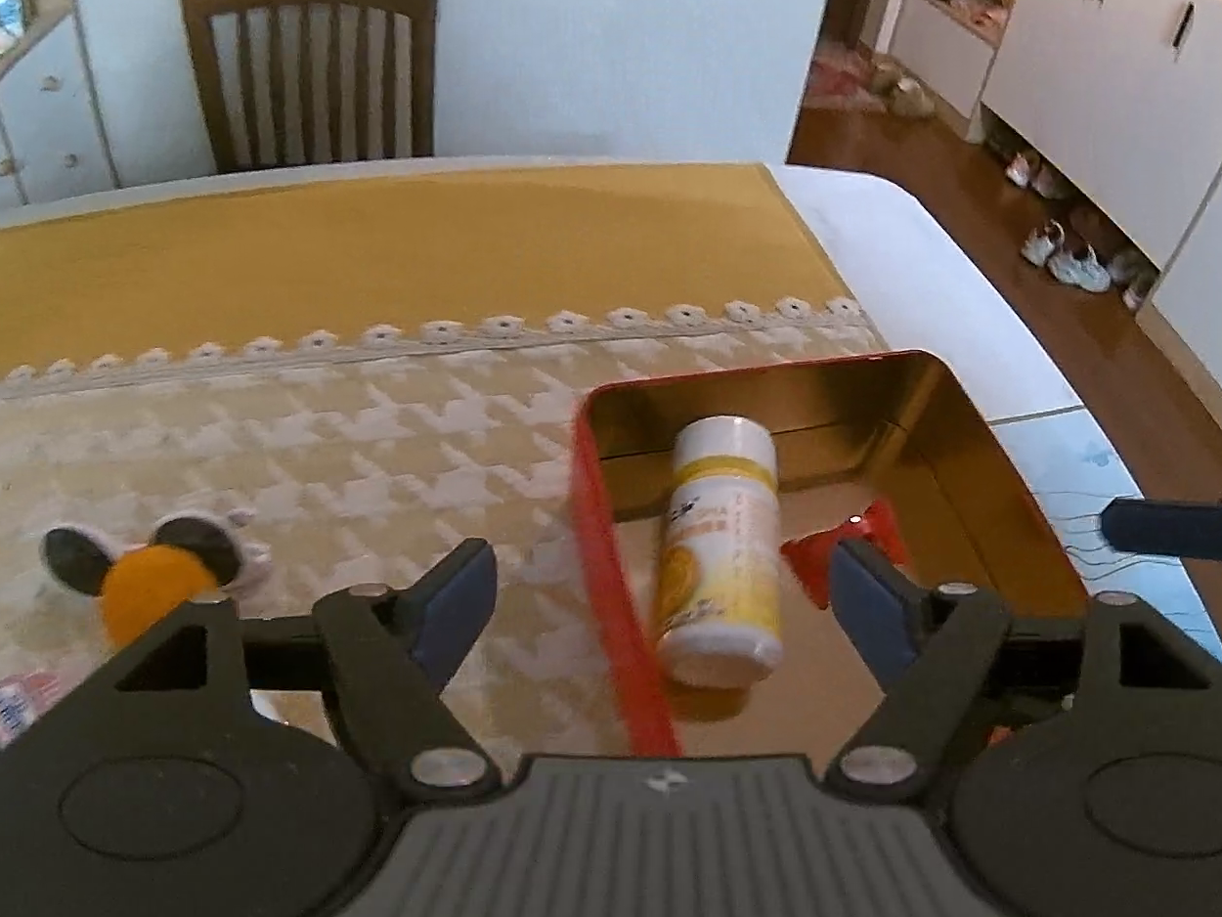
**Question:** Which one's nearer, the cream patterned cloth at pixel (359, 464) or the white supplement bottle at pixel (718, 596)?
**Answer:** white supplement bottle

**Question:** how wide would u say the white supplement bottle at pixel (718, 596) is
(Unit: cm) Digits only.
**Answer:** 4.4

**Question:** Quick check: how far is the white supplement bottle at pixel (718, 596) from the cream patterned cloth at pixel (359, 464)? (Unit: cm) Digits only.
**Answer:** 18.3

